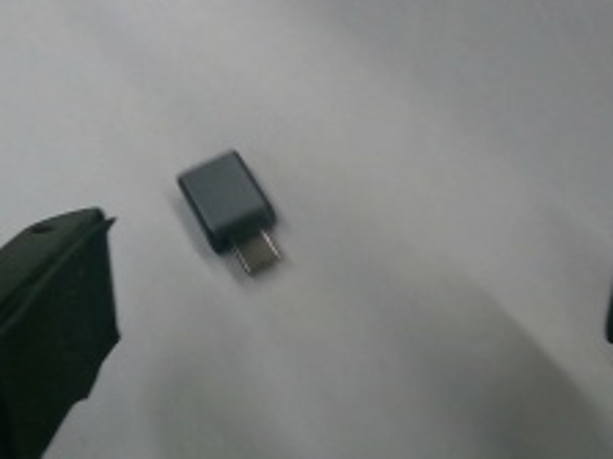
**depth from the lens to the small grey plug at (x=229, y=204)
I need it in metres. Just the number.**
0.123

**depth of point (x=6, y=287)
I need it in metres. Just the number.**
0.068

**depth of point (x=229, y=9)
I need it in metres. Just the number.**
0.160

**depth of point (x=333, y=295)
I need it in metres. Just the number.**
0.119

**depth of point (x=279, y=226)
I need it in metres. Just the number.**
0.126

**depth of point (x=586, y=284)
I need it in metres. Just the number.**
0.118

